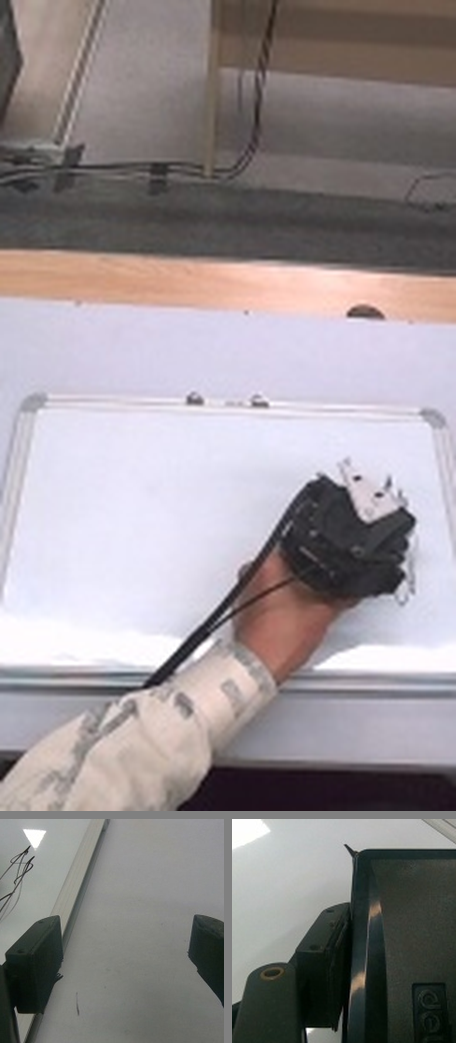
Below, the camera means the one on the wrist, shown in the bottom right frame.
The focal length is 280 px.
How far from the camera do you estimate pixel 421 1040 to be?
0.07 m

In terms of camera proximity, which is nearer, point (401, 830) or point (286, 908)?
point (286, 908)

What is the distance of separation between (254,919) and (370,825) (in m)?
0.10

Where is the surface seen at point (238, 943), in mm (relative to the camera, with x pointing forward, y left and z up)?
(154, 53, -6)

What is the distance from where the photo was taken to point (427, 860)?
0.09 meters

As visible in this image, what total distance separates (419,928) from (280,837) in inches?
5.49

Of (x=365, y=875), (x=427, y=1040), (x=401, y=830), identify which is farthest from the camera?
(x=401, y=830)

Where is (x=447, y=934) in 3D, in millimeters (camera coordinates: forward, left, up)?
(80, -31, -1)

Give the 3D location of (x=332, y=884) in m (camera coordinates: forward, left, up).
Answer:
(0.169, 0.006, 0.028)

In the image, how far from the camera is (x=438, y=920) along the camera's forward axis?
3.23 inches

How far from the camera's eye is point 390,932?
0.272 feet

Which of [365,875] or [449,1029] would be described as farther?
[365,875]

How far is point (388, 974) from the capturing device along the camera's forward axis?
0.255 ft

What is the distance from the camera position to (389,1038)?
0.229ft

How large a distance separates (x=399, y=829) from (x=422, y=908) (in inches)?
4.82

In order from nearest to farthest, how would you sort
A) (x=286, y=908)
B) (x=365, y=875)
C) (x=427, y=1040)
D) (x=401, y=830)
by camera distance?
(x=427, y=1040) → (x=365, y=875) → (x=286, y=908) → (x=401, y=830)

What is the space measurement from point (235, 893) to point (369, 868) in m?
0.10

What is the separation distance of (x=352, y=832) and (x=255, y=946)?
0.322 ft

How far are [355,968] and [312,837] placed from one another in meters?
0.13

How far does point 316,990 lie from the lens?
0.07 m

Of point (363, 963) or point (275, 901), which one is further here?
point (275, 901)

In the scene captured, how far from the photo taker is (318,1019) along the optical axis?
0.07 metres

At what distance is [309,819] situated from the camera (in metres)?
0.20
